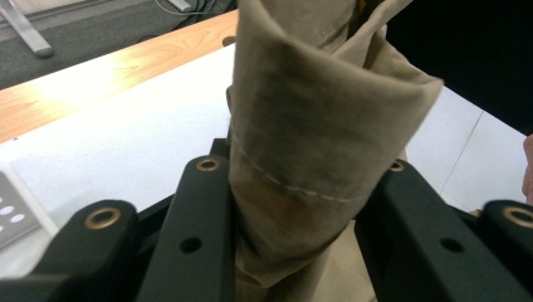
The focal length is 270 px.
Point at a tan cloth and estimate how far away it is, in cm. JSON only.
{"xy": [333, 97], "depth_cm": 4.5}
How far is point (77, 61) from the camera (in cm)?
120.9
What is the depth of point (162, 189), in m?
0.289
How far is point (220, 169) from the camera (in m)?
0.081
